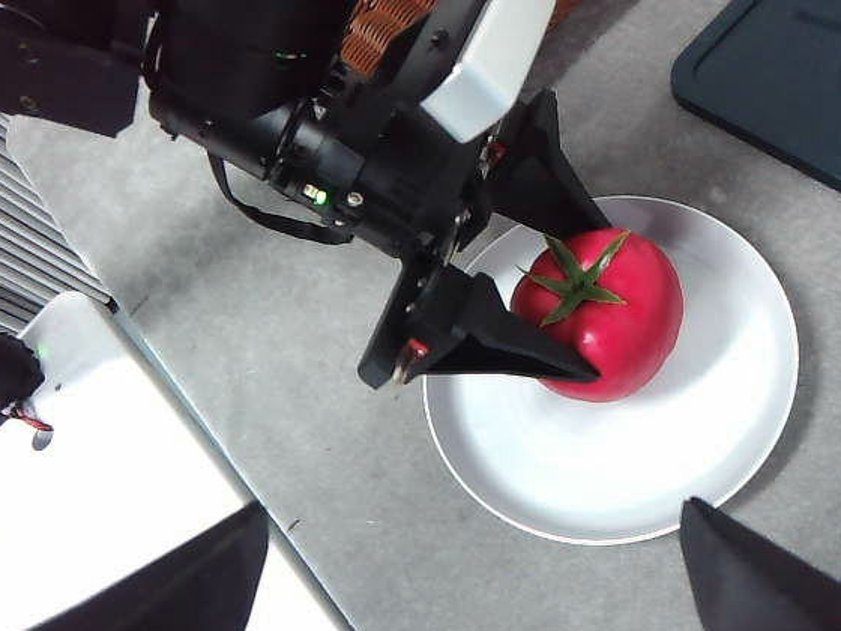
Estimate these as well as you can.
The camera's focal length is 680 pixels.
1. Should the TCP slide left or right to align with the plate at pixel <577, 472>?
right
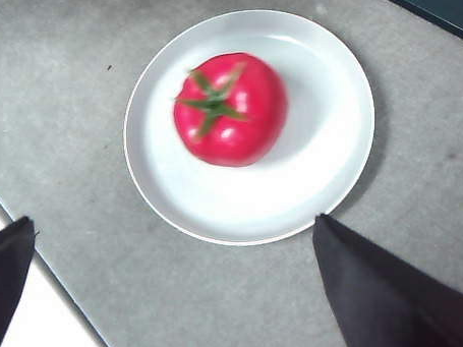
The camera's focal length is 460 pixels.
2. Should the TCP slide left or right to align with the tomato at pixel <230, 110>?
right
